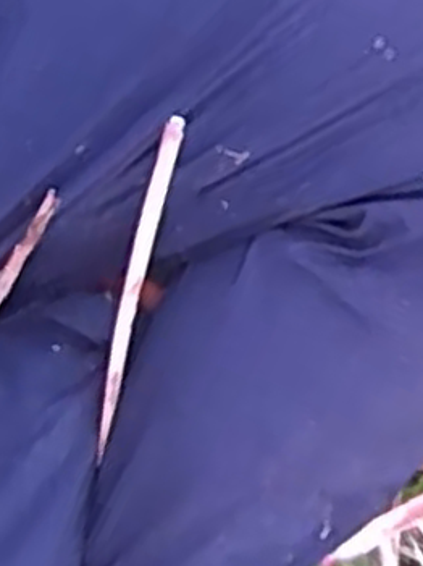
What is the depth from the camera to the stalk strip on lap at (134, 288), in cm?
46.1
